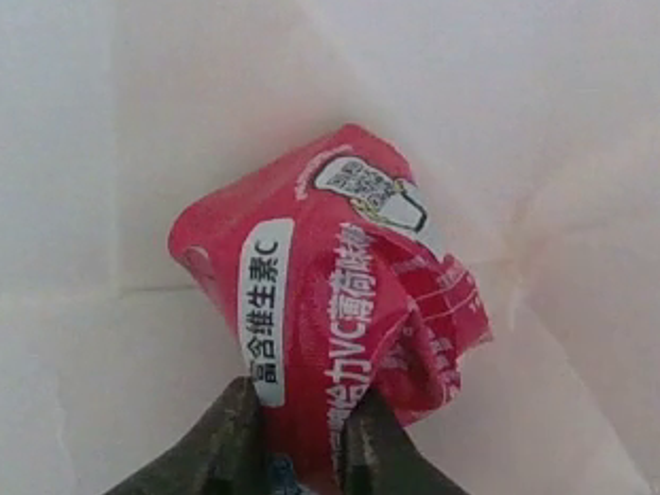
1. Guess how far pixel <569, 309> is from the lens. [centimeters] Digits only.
19.6
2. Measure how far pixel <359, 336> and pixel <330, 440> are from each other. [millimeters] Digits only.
18
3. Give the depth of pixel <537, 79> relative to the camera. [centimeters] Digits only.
22.2
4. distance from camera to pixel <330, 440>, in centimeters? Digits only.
13.4
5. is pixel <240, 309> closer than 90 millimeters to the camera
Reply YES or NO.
NO
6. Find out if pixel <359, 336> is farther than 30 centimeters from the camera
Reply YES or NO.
NO
